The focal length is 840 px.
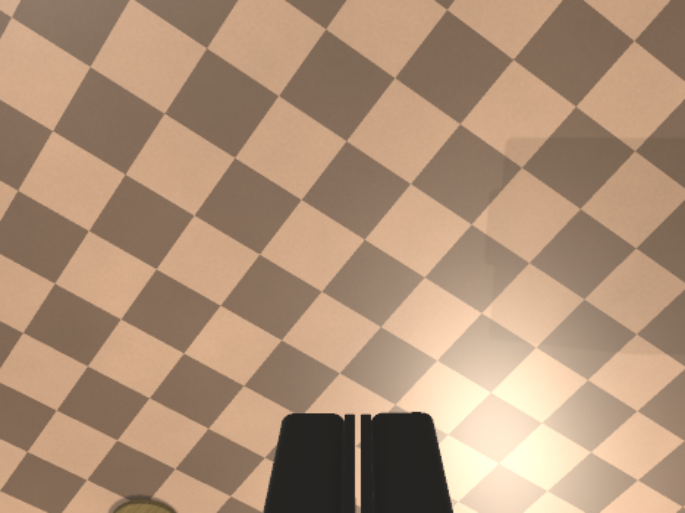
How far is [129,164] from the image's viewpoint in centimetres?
20.5

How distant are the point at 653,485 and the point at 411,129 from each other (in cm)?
13.9

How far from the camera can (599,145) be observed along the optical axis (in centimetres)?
19.9

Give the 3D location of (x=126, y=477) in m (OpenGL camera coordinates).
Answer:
(-0.065, -0.066, -0.257)

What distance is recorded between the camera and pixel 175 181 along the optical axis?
207mm

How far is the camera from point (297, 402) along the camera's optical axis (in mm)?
241

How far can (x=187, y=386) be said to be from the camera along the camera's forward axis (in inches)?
9.40

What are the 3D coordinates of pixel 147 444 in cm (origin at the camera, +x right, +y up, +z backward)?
(-5.7, -5.5, -25.0)

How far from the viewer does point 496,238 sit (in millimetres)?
213

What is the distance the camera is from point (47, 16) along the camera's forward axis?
18.7 cm

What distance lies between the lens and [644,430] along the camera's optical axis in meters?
0.244

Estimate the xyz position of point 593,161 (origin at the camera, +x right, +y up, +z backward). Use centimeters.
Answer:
(6.1, 2.3, -20.1)

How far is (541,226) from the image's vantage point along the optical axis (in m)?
0.211
